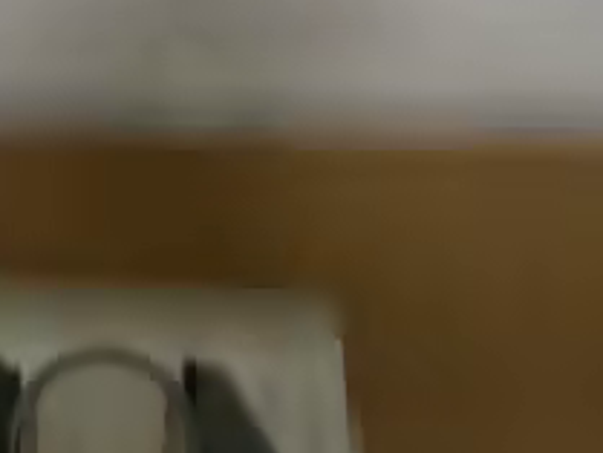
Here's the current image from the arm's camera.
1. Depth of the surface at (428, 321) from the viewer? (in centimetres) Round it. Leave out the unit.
40
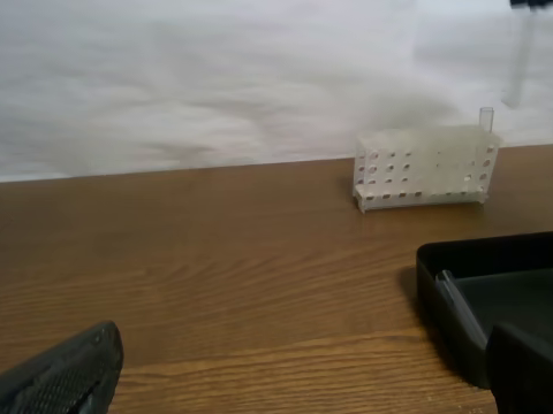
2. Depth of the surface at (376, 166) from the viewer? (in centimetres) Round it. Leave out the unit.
46
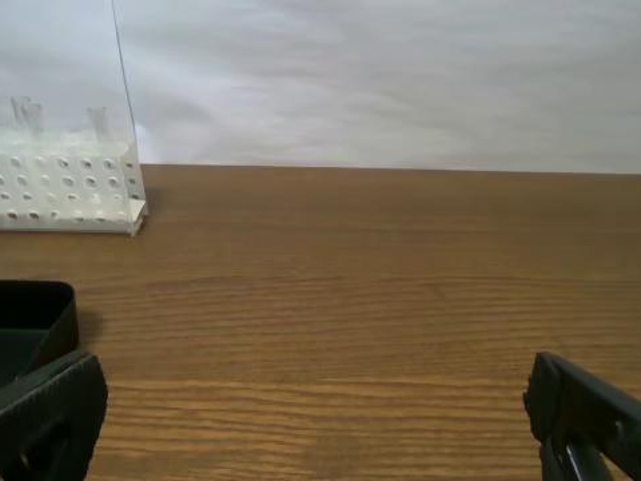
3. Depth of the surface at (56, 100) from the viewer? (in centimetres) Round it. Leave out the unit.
56
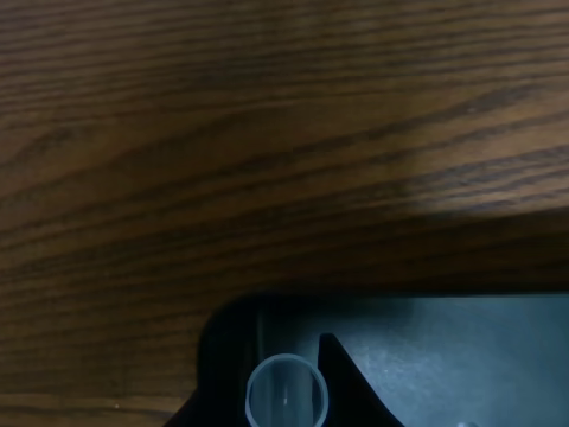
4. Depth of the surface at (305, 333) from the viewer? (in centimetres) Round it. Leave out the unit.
16
